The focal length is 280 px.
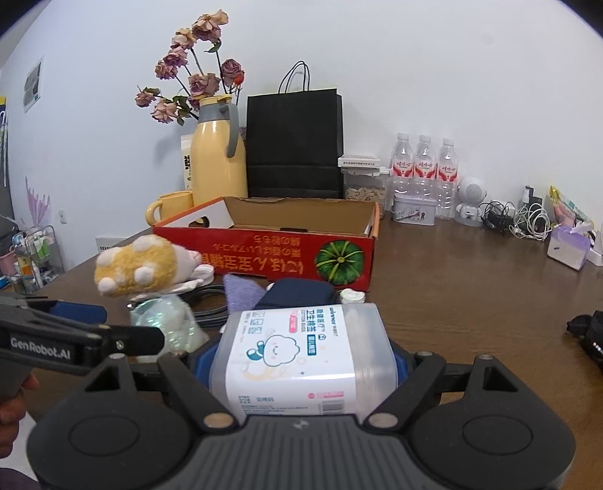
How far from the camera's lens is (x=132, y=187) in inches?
38.62

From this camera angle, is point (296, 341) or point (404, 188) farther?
point (404, 188)

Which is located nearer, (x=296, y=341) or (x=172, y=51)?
(x=296, y=341)

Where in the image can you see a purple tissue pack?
(569,248)

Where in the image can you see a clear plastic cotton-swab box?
(301, 358)

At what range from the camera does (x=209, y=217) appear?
1.734ft

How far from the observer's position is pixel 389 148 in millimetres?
702

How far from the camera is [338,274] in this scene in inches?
13.32

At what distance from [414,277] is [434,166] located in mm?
436

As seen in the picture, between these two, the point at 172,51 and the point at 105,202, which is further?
the point at 105,202

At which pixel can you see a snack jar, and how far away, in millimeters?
(363, 185), 650 millimeters

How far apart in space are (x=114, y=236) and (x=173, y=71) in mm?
862

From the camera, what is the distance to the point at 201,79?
54.0 centimetres

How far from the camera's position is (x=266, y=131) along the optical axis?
2.203 feet

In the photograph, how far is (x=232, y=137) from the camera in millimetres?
546

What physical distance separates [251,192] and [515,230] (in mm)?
741

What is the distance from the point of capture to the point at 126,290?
261 mm

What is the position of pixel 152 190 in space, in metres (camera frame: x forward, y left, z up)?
(0.963, 0.593, 0.324)

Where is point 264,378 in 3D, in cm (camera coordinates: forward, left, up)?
(9.4, 1.3, -3.8)

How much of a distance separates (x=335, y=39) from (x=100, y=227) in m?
1.31
